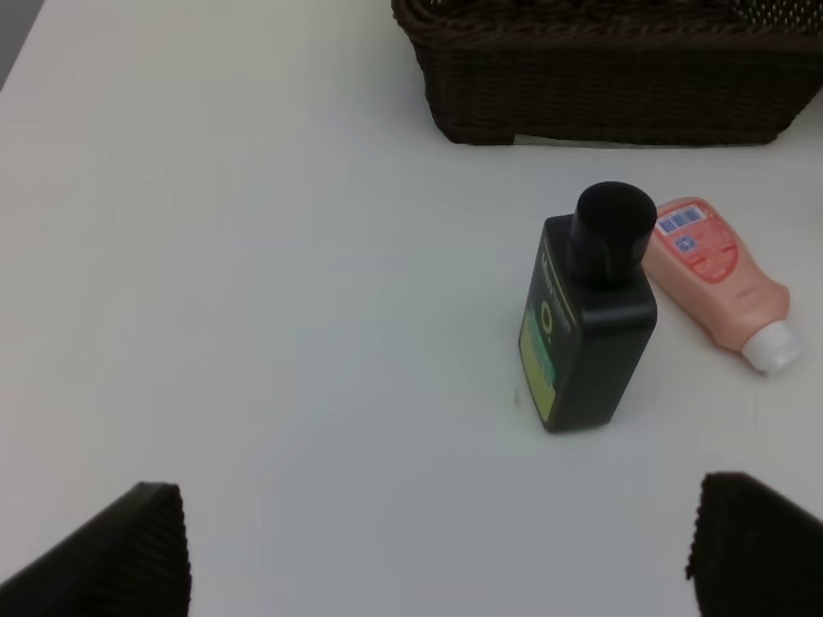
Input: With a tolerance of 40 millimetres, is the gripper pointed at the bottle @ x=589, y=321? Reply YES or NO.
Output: NO
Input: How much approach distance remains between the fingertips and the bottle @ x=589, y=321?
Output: The bottle @ x=589, y=321: 199 millimetres.
